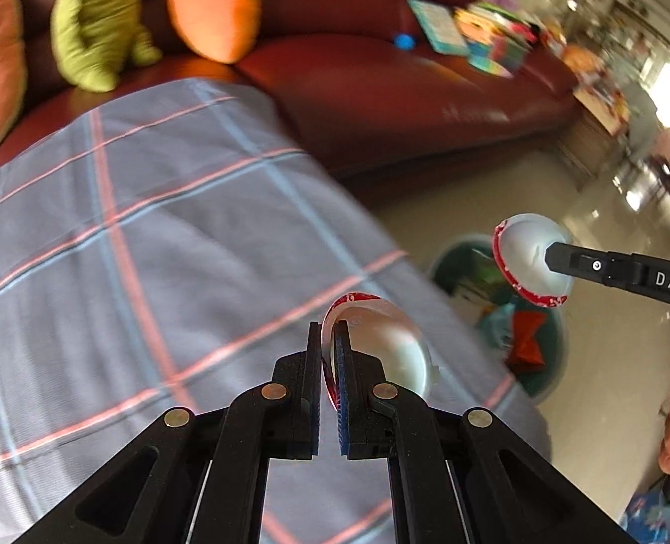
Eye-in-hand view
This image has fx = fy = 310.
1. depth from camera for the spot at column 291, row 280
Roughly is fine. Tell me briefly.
About 0.23 m from the camera.
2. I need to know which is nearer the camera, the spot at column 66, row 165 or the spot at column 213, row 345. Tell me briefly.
The spot at column 213, row 345 is closer.
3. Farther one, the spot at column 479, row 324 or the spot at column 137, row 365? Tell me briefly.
The spot at column 479, row 324.
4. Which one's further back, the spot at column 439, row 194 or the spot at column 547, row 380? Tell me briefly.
The spot at column 439, row 194 is the more distant one.
